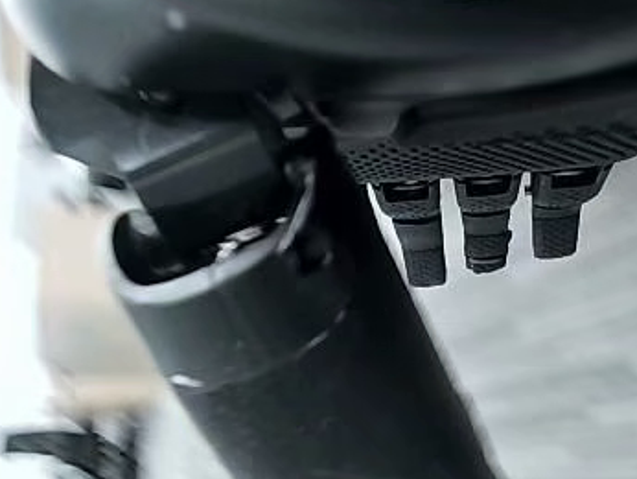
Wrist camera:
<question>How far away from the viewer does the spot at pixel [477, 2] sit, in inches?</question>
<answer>around 1.9 inches</answer>
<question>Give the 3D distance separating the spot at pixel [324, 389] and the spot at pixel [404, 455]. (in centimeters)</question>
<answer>around 1.4 centimeters</answer>
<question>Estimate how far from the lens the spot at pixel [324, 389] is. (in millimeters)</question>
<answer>around 61 millimeters</answer>
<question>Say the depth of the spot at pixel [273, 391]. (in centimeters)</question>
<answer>around 6.1 centimeters</answer>
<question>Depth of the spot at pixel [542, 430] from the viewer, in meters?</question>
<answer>around 0.862 meters</answer>
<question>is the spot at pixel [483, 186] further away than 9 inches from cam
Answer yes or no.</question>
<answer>no</answer>
